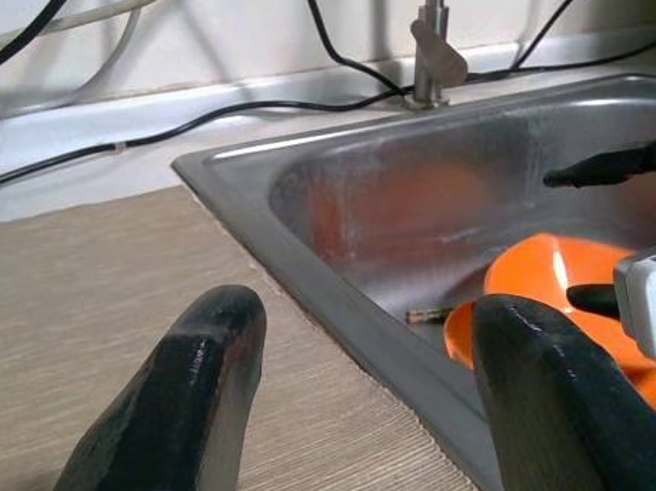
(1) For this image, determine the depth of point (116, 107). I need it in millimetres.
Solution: about 479 mm
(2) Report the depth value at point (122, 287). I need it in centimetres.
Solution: about 28.0 cm
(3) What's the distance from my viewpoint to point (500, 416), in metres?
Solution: about 0.091 m
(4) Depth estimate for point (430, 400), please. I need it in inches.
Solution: about 7.9 in
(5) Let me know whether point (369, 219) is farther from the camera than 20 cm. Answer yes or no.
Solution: yes
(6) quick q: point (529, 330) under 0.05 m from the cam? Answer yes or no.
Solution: no
